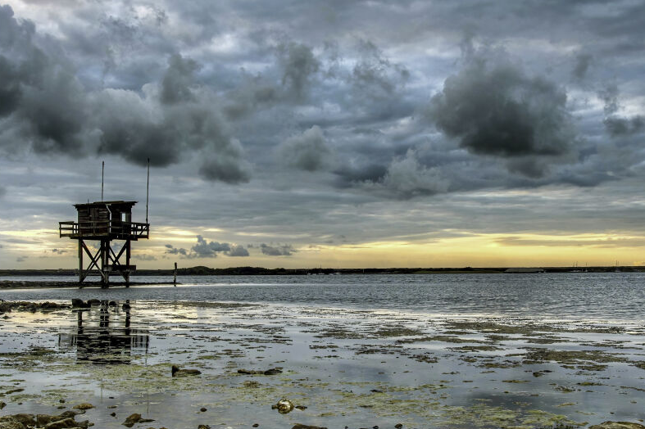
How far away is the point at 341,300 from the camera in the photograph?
58413 mm

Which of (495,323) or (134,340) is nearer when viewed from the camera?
(134,340)

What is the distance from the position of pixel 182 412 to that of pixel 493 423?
5.83 m

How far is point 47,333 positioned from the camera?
80.6 ft

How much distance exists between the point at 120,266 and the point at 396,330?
49739 mm

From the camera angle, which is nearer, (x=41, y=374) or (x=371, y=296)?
(x=41, y=374)

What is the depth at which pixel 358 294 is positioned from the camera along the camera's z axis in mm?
72592

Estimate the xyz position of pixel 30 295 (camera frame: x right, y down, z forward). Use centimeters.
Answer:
(-3003, 843, 5862)

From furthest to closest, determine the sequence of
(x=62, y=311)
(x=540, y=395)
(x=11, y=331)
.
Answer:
(x=62, y=311)
(x=11, y=331)
(x=540, y=395)

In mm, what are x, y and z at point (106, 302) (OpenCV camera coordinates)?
(-17215, 7068, 45452)

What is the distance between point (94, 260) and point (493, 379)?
214 ft

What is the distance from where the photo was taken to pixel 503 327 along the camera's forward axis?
28249 mm

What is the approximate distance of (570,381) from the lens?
13.8m

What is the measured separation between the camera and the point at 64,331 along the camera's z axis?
994 inches

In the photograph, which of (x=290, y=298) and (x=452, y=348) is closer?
(x=452, y=348)

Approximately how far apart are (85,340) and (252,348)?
7154 millimetres

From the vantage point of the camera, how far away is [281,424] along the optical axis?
33.3ft

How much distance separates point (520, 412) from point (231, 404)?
5715 millimetres

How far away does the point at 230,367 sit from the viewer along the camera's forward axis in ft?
52.8

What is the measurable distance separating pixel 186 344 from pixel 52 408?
10130mm

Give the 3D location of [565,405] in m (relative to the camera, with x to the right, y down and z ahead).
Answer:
(4.89, 3.86, 11.37)

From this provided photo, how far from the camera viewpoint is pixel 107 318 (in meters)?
31.7

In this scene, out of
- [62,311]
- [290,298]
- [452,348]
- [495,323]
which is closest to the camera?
[452,348]
